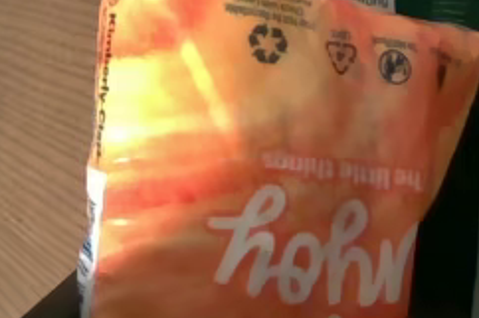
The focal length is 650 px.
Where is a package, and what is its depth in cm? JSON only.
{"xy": [284, 97], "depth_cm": 7.0}
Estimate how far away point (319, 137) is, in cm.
7.1
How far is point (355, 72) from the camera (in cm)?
7.3
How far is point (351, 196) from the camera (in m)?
0.072
